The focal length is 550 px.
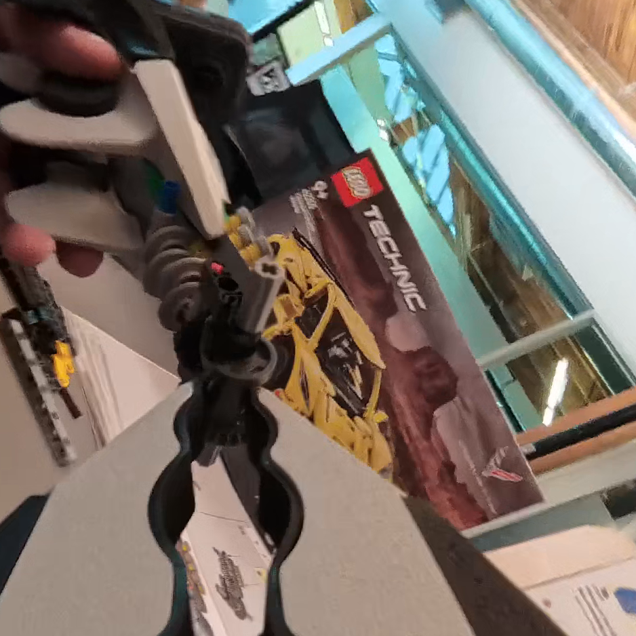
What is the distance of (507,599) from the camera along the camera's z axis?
7.4 cm

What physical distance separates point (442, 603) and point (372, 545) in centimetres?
1.4

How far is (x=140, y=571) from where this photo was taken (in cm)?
7.1

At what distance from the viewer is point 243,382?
13.3 centimetres

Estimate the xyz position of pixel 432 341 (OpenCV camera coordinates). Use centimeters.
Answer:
(10.5, 3.0, 54.9)

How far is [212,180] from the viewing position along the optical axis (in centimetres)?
18.2

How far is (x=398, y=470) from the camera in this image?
515 millimetres

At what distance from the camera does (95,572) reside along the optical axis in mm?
70

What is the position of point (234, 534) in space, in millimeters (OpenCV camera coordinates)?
(-71, 186, 434)

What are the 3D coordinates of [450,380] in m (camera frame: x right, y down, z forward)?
(0.121, 0.066, 0.536)

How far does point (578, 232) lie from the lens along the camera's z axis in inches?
182.24

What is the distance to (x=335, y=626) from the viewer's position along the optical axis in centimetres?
6.6

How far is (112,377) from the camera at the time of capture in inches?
15.16
